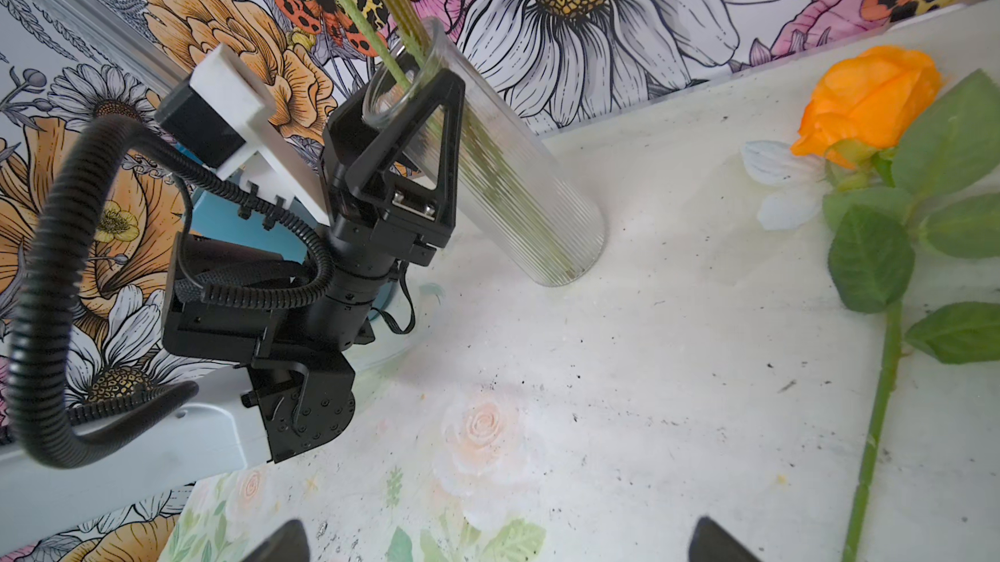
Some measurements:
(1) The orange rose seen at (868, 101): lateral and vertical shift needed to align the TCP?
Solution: Right 8.4 inches / up 3.7 inches
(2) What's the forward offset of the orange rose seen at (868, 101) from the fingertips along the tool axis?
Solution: Approx. 7.6 inches
